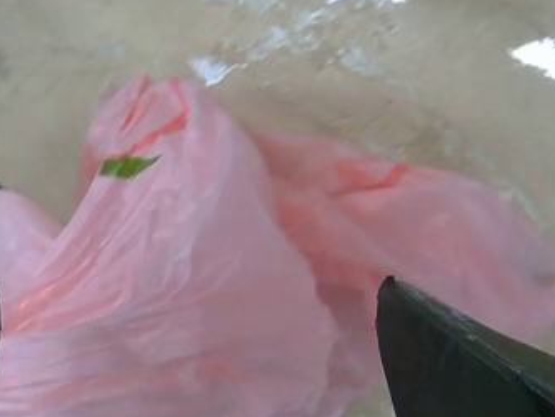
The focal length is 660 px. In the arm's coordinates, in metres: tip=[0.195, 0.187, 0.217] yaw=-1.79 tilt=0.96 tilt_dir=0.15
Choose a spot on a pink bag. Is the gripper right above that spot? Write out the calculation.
Pink bag: at (187, 337)
Going straight down, the gripper lands at: (286, 261)
Offset right in the picture ~ -0.020 m
Offset up in the picture ~ -0.021 m
Picture right, in the arm's axes = (cos(yaw), sin(yaw)) = (cos(-1.79), sin(-1.79)) = (-0.217, -0.976)
Picture up, in the arm's axes = (-sin(yaw), cos(yaw)) = (0.976, -0.217)
Move = offset right * picture right + offset up * picture up = -0.020 * (-0.217, -0.976) + (-0.021) * (0.976, -0.217) = (-0.016, 0.024) m
Goal = tip + move = (0.195, 0.187) + (-0.016, 0.024) = (0.179, 0.211) m
Distance to move = sqrt((-0.016)**2 + 0.024**2) = 0.029 m
Lined up (within 0.02 m)? 0.029 >= 0.02, so no
